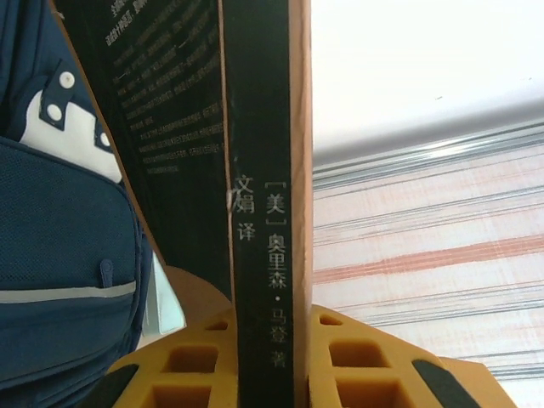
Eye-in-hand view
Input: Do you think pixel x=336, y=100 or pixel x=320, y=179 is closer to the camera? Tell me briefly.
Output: I'd say pixel x=336, y=100.
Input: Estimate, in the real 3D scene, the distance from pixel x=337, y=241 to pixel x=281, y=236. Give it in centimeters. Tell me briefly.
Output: About 73.4cm.
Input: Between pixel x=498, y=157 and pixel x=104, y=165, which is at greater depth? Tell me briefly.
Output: Farther: pixel x=498, y=157
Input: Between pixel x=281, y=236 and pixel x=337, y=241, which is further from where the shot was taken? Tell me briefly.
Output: Pixel x=337, y=241.
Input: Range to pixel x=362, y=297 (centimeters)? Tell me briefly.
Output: 70.7cm from the camera.
